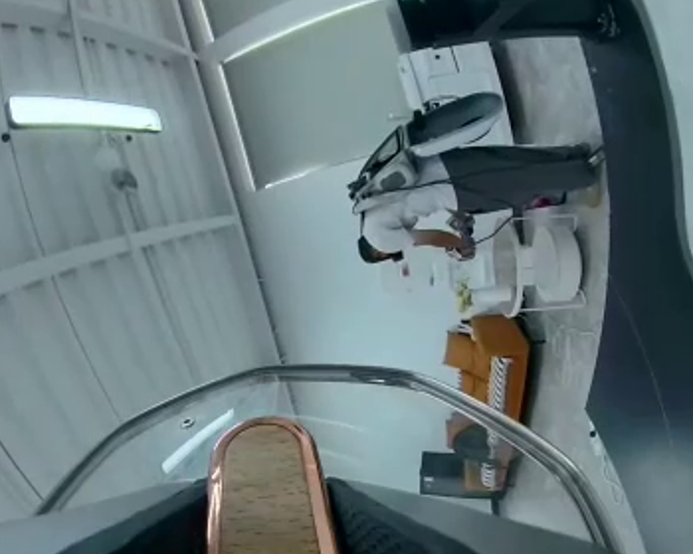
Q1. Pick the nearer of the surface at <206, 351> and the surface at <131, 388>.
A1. surface at <131, 388>

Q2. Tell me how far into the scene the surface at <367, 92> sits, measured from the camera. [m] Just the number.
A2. 2.74

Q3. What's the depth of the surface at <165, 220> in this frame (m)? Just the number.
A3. 2.31

